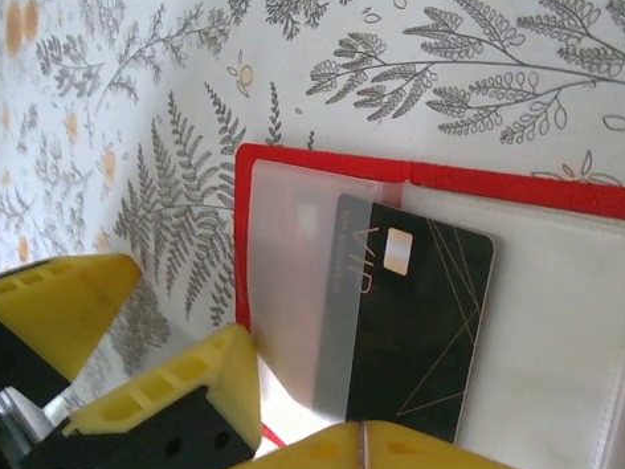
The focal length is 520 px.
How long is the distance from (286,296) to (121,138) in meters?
0.152

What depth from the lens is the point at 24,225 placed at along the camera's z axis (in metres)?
0.403

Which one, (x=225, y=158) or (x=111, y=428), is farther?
(x=225, y=158)

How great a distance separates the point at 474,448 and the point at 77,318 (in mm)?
188

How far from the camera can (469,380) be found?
12.9cm

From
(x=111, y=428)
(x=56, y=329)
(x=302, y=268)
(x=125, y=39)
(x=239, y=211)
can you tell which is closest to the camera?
(x=111, y=428)

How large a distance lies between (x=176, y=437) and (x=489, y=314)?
0.308 ft

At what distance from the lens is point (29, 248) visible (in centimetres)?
39.8

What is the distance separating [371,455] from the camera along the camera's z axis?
75 mm

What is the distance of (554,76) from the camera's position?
0.114m

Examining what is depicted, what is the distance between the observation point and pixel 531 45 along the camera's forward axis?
11.7cm

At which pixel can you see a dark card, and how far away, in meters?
[427,330], 0.136 meters

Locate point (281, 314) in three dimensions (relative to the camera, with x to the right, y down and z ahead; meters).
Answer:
(-0.011, 0.028, 0.181)

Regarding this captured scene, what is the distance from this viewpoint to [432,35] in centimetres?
13.7

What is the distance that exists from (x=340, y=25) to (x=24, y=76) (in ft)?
1.041

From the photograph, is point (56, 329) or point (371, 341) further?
point (56, 329)

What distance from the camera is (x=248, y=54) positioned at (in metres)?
0.197

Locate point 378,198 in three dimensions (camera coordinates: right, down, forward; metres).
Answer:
(0.019, -0.010, 0.146)

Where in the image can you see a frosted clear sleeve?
(291, 264)
